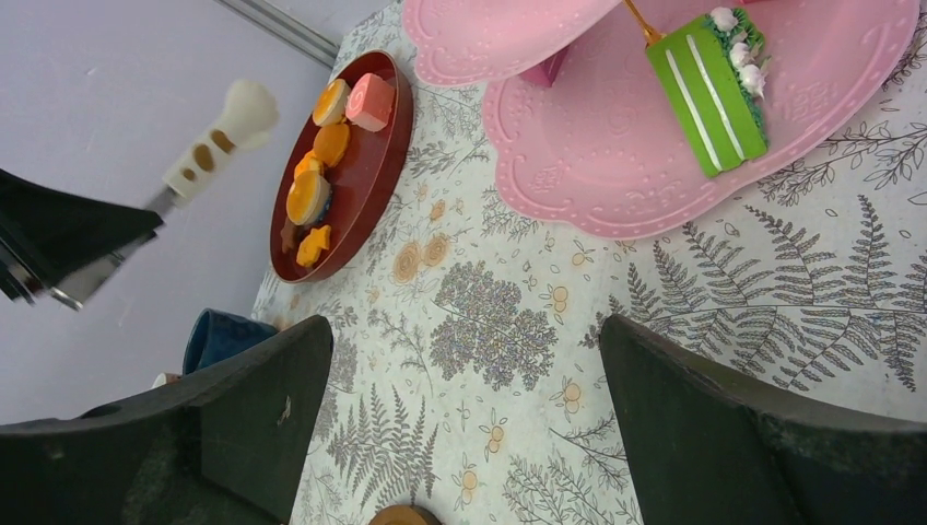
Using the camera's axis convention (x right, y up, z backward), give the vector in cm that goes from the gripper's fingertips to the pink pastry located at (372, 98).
(-10.5, 20.5, -37.2)

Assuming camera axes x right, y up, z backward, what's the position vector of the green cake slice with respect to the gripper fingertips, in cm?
(11.9, 9.0, -7.0)

